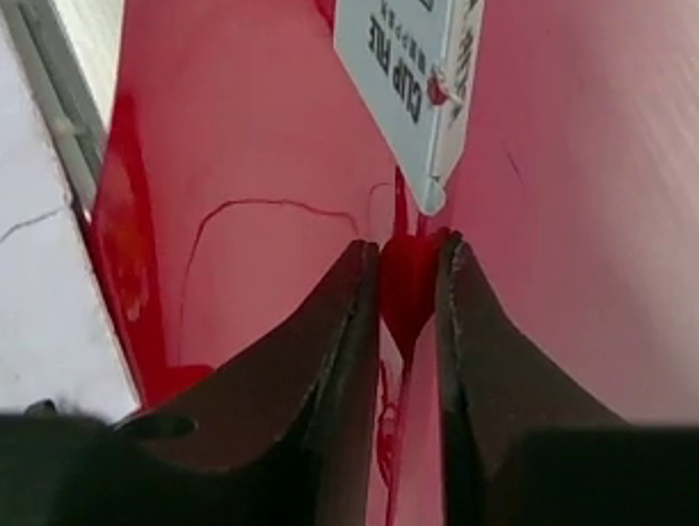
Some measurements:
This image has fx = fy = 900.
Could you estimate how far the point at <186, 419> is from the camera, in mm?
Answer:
Somewhere near 81 mm.
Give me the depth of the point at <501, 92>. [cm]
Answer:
Somewhere near 26.8 cm.
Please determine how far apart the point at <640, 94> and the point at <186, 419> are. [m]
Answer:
About 0.198 m, straight-line.
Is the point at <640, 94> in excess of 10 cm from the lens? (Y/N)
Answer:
Y
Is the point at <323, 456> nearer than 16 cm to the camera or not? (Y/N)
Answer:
Y
